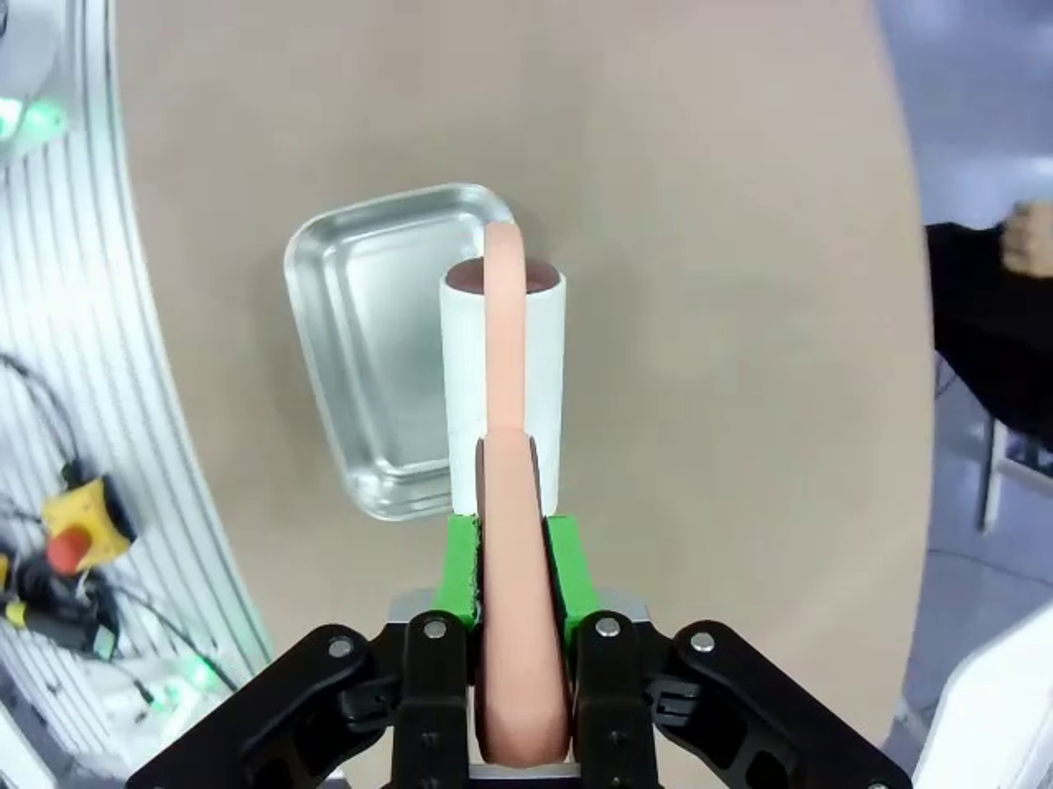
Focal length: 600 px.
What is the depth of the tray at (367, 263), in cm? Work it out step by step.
Real span ≈ 17.0 cm
Edges: (345, 484), (407, 193)
Apparent span = √((407 − 345)² + (484 − 193)²) = 298 px
Depth = focal length × real span ÷ apparent span = 600 × 17.0 ÷ 298 = 34.2 cm
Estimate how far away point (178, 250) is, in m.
0.345
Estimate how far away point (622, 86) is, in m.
0.360
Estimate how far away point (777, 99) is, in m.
0.373
